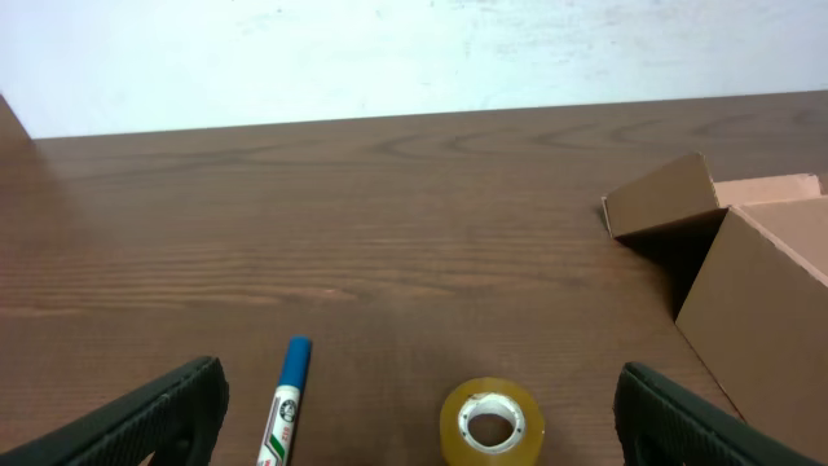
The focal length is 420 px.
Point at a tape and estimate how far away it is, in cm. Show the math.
Pixel: (487, 395)
Edges: (440, 421), (544, 421)
Span in pixels = 544 - 440 = 104 px
Actual span: about 5.6 cm
Distance = focal length * actual span / span in pixels = 420 * 5.6 / 104 = 22.6 cm
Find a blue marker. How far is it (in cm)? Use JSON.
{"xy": [291, 383], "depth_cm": 25.8}
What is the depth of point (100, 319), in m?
0.328
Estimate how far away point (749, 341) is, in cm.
22.5
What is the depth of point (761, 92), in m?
0.588
